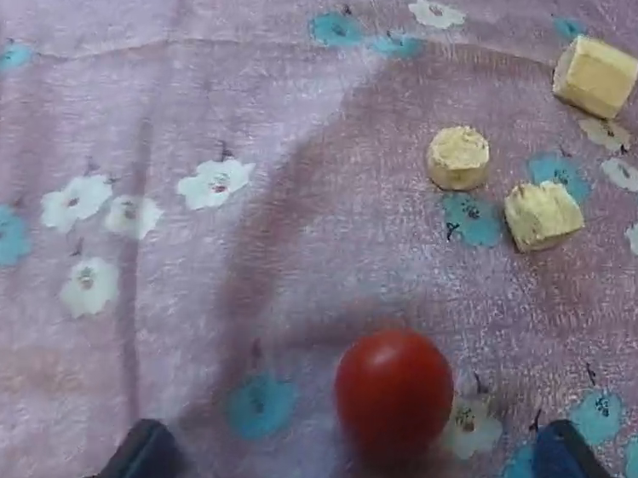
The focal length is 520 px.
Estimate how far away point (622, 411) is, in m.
0.149
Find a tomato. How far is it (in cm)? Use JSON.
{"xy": [393, 395], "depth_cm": 11.8}
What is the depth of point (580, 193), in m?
0.191
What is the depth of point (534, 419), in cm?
14.5
